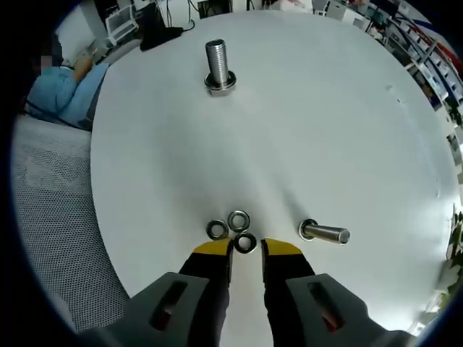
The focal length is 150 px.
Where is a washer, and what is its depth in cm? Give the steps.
Pixel: (215, 222)
Endpoints: (206, 230), (228, 230)
Size in the image = 228 - 206 = 22 px
Physical size ≈ 1.9 cm
Distance = focal length · physical size / size in the image = 150 · 1.9 / 22 = 13.0 cm
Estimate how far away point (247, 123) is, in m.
0.158
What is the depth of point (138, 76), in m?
0.193
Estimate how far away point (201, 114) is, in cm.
16.3
